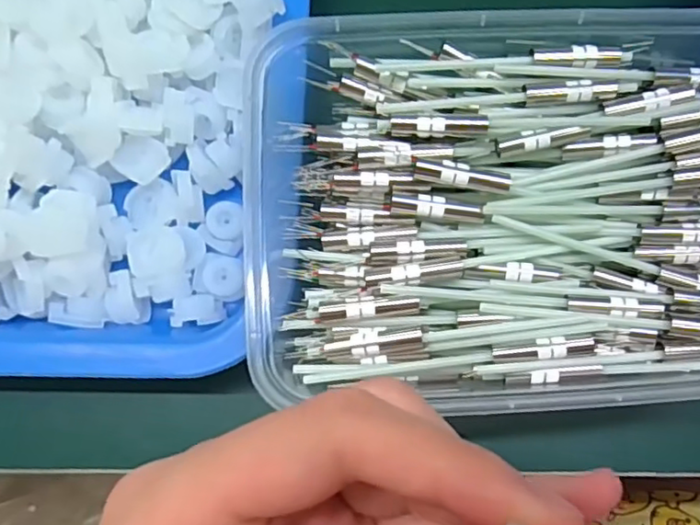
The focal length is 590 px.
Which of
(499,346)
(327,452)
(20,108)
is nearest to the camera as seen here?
(327,452)

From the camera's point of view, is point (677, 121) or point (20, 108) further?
point (20, 108)

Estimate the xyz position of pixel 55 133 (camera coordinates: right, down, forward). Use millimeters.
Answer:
(-97, -42, 221)

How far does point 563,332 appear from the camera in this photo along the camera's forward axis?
0.520 ft

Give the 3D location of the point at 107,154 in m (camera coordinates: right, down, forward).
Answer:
(-0.082, -0.036, 0.222)

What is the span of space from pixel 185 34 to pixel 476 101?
0.11m

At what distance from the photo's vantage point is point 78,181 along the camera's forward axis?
0.22 meters

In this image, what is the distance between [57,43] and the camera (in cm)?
21.9

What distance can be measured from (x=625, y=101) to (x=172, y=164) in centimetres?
15.4

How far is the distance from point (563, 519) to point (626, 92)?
0.14 metres

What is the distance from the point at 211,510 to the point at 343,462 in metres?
0.02

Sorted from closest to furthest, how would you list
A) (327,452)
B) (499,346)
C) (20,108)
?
(327,452)
(499,346)
(20,108)

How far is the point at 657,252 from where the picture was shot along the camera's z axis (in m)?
0.17

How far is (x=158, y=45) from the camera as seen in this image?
0.22 m

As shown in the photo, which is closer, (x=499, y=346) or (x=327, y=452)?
(x=327, y=452)

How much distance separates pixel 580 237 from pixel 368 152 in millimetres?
68

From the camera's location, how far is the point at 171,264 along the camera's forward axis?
21.7cm

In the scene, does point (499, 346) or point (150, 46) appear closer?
point (499, 346)

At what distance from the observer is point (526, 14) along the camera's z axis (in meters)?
0.18

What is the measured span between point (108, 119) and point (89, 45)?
0.080 feet

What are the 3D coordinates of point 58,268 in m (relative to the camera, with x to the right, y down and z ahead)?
(-0.094, 0.003, 0.210)

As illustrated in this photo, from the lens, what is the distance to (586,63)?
0.18 m

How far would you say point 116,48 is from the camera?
8.72 inches
